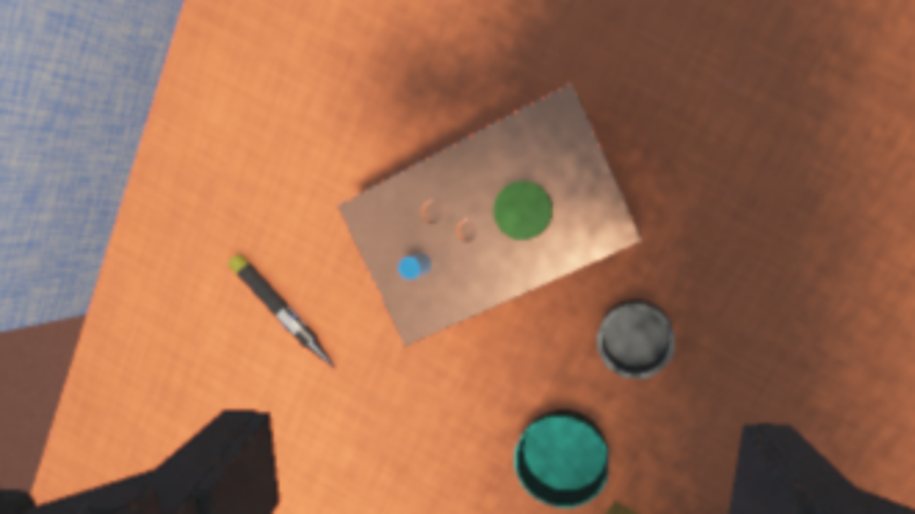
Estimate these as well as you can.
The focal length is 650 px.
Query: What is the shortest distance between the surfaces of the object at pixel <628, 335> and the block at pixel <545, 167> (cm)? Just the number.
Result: 2.8
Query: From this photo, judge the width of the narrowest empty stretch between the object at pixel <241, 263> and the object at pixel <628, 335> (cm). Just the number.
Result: 15.5
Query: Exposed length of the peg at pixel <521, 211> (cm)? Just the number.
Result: 0.7
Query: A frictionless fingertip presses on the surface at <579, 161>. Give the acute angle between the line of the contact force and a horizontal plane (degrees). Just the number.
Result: 90
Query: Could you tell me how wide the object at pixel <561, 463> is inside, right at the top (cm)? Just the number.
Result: 4.9
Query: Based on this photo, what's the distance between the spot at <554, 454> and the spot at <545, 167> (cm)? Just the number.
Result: 16.2
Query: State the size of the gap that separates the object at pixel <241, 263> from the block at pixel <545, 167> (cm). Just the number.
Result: 6.3
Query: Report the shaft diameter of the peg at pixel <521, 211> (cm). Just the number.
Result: 2.7
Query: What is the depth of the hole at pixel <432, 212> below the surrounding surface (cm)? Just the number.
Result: 0.5
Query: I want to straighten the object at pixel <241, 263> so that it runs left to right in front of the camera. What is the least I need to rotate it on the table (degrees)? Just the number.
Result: 46
